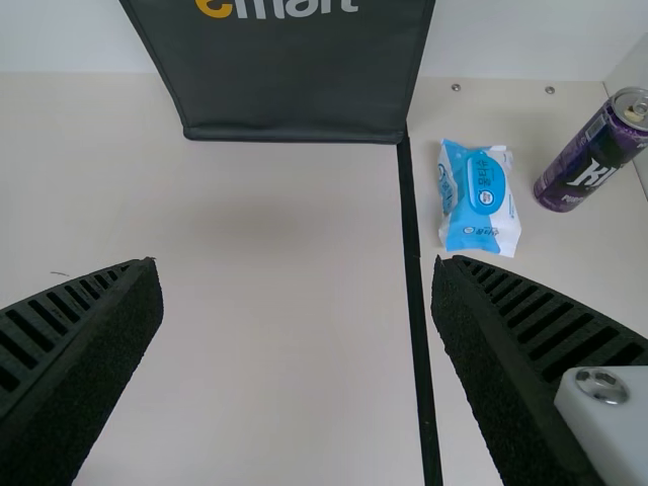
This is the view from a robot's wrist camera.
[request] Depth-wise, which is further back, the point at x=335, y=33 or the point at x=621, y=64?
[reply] Probably the point at x=621, y=64.
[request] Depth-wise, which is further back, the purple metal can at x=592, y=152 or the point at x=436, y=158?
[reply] Probably the point at x=436, y=158.
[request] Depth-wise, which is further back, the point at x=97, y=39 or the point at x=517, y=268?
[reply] Probably the point at x=97, y=39.
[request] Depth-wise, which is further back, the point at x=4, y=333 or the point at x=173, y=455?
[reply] Probably the point at x=173, y=455.
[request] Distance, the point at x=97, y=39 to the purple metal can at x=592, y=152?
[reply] Straight line: 63 centimetres.
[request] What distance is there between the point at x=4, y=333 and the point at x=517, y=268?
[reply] 48 centimetres
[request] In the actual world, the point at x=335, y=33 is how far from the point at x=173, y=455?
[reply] roughly 44 centimetres
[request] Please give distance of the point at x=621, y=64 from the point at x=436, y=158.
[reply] Around 31 centimetres, point to point.
